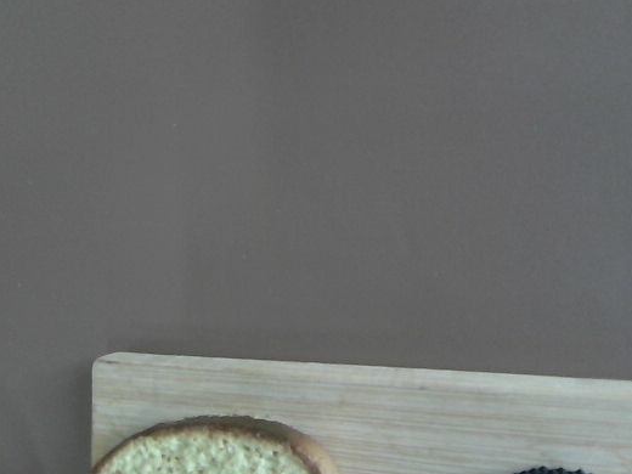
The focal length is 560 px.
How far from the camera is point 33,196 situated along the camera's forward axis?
285mm

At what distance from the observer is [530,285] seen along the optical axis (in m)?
0.213

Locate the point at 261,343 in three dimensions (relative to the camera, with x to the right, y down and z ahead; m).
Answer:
(-0.023, 0.046, 0.245)

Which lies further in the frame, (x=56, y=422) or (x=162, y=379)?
(x=56, y=422)

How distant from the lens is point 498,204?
217 mm

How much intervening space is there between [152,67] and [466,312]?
0.181 metres

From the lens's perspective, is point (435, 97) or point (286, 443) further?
point (435, 97)

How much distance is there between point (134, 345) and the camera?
264mm

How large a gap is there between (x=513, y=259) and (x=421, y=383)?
0.059 metres

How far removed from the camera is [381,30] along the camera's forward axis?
0.766ft

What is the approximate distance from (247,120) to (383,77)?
0.208 ft

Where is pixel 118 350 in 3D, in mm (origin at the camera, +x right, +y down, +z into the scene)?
(-93, 53, 267)

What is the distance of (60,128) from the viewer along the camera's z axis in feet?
0.924

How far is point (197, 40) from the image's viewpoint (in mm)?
260

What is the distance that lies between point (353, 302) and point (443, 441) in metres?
0.064

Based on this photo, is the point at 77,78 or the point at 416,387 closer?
the point at 416,387

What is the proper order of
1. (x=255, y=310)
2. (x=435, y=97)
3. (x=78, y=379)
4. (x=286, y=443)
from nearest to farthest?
(x=286, y=443) → (x=435, y=97) → (x=255, y=310) → (x=78, y=379)

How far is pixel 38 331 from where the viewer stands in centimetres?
28.2

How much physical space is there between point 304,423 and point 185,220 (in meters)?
0.105

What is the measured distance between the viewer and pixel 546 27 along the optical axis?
0.214 meters

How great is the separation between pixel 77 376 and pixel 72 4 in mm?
184

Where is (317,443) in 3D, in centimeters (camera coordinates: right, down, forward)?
(0.1, 8.0, 22.0)

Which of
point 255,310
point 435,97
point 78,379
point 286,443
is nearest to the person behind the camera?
point 286,443
